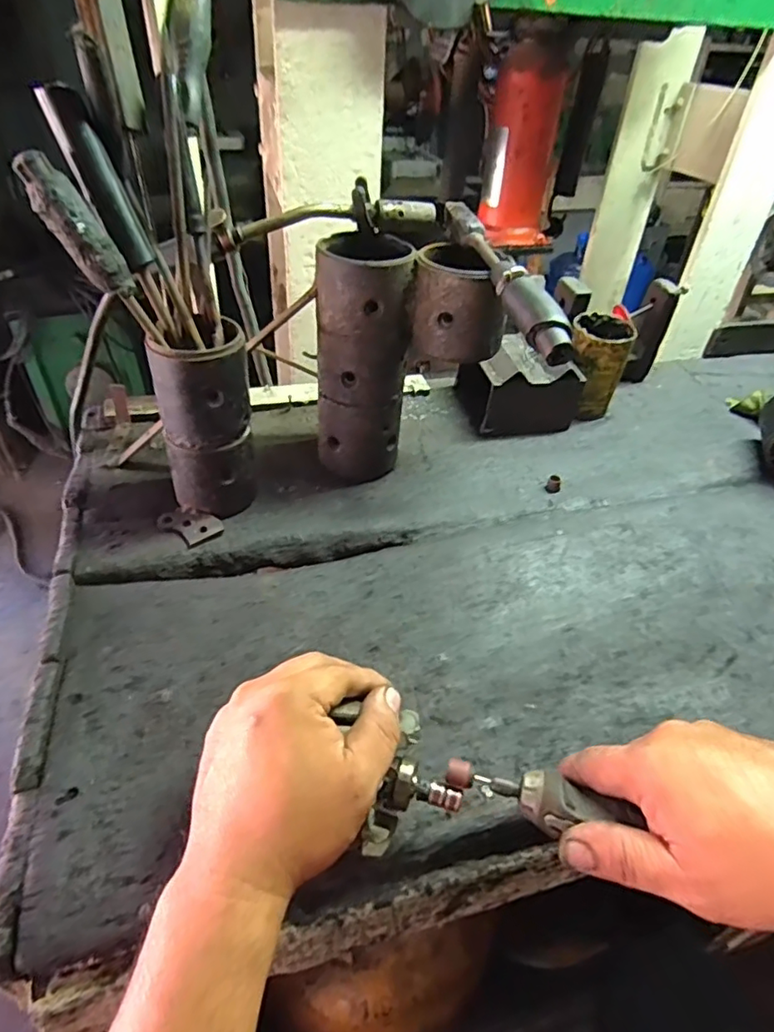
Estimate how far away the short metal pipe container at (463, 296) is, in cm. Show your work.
Endpoints: (455, 242), (455, 366)
Physical size ≈ 11.4 cm
Size in the image = 366 − 242 = 124 px
Focal length ≈ 570 px
Distance = focal length × physical size ÷ size in the image = 570 × 11.4 ÷ 124 = 52.4 cm
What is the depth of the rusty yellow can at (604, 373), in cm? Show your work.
Endpoints: (596, 312), (596, 420)
Physical size ≈ 13.9 cm
Size in the image = 420 − 312 = 108 px
Distance = focal length × physical size ÷ size in the image = 570 × 13.9 ÷ 108 = 73.4 cm
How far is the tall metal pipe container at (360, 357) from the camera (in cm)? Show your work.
Endpoints: (367, 232), (365, 482)
Physical size ≈ 25.5 cm
Size in the image = √((367 − 365)² + (482 − 232)²) = 250 px
Distance = focal length × physical size ÷ size in the image = 570 × 25.5 ÷ 250 = 58.1 cm
